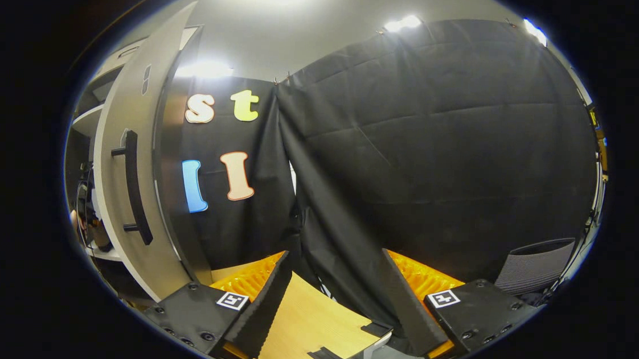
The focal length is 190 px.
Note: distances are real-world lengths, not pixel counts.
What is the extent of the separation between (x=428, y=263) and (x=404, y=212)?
28.2 cm

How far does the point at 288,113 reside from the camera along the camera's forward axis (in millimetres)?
1077

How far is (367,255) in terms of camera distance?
0.774 m

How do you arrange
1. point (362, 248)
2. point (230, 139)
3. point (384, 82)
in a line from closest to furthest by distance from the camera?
point (384, 82), point (362, 248), point (230, 139)

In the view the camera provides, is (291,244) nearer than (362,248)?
No

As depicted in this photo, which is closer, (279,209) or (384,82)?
(384,82)

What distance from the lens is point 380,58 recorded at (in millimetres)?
612

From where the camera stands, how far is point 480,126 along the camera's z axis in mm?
398

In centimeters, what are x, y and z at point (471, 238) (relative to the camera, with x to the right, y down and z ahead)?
(55.0, 25.2, 45.8)

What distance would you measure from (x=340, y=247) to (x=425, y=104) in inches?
32.37

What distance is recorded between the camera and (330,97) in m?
0.841

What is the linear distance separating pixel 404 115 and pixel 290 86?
0.854 meters

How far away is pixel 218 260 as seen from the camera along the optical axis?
77.9 centimetres

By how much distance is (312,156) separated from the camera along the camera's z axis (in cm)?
95.8

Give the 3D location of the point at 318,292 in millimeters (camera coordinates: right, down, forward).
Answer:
(-16, 501, 583)

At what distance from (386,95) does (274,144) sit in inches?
29.78

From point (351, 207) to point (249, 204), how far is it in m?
0.582

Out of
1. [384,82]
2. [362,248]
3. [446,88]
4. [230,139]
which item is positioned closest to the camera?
[446,88]

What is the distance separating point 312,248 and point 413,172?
740mm

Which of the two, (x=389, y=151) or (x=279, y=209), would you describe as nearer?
(x=389, y=151)

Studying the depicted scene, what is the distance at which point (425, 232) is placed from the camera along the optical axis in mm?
589

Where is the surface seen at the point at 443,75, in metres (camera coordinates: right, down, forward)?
(0.442, -0.432, 0.441)

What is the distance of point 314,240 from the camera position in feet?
3.291
